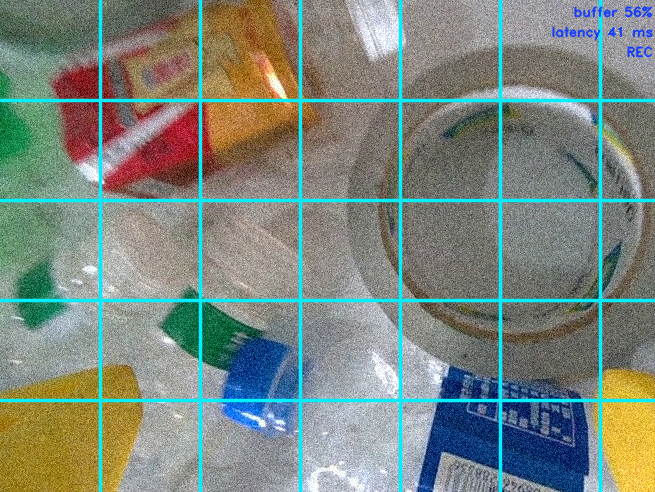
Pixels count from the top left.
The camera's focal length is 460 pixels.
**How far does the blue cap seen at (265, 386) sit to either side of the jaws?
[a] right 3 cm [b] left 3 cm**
[b] left 3 cm

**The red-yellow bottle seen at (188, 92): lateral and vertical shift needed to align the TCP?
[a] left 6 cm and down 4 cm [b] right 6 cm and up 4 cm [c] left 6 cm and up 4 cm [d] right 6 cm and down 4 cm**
[c] left 6 cm and up 4 cm

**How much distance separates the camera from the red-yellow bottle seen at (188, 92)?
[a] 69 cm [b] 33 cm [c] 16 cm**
[c] 16 cm

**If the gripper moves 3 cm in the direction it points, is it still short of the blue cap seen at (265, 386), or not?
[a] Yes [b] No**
[a] Yes

